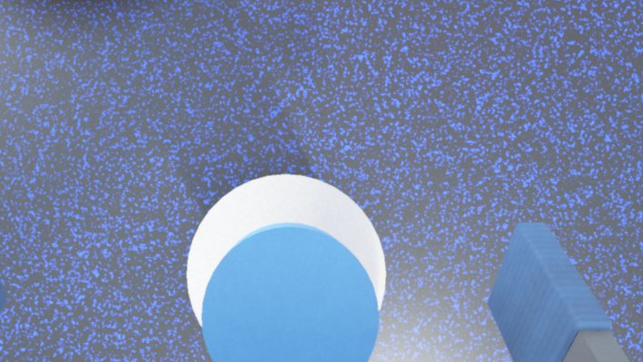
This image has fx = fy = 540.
For the fingertips to be even with point (x=538, y=161), the arm must advance 0.12 metres.
For the fingertips to be even with point (x=480, y=258), the arm must advance 0.10 metres.
For the fingertips to be even with point (x=37, y=64), the arm must advance 0.16 metres.
The bottle at (x=287, y=282) appears at a camera distance of 0.09 metres.
To be in line with point (x=37, y=64), the fingertips should slide 0.10 metres to the left.
Seen from the wrist camera, point (x=538, y=161) is offset from the fingertips by 0.13 metres to the right.
The TCP must translate sideways to align with point (x=480, y=258), by 0.10 metres to the right.
